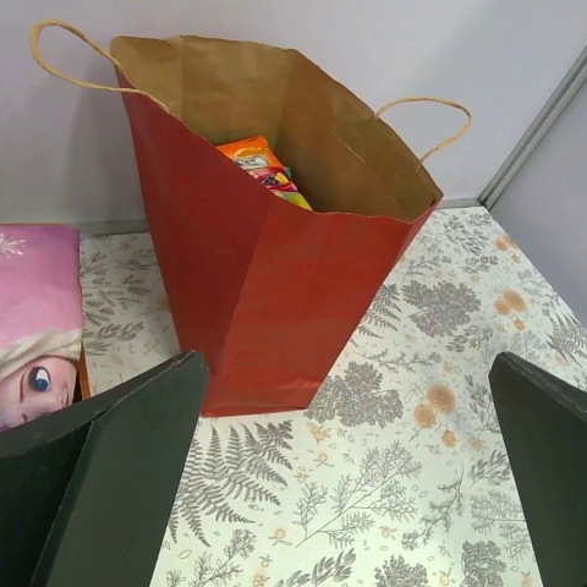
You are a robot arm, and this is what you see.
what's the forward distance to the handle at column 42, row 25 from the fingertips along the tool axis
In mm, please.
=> around 348 mm
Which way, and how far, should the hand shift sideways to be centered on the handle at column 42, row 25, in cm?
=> left by 26.0 cm
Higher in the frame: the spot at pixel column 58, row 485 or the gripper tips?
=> the gripper tips
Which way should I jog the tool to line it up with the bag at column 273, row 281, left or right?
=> left
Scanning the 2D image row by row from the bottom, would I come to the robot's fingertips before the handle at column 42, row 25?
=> yes
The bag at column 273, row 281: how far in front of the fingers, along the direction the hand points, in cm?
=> around 17.1 cm
